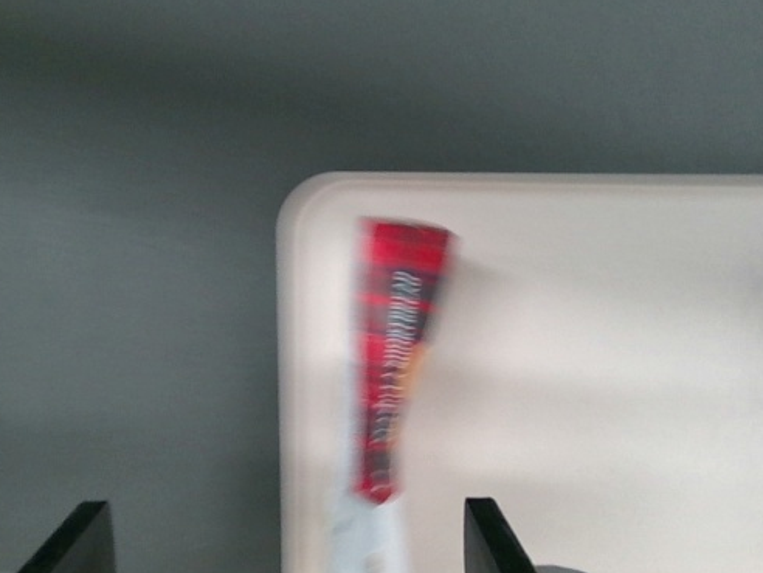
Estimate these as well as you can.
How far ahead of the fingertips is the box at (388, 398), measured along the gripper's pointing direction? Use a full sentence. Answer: The forward distance from the fingertips along the approach axis to the box at (388, 398) is 5.9 inches.
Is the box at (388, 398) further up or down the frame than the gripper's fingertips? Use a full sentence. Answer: In the frame, the box at (388, 398) appears further up.
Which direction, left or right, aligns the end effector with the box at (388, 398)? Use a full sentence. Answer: Relative to the end effector, the box at (388, 398) falls on the right.
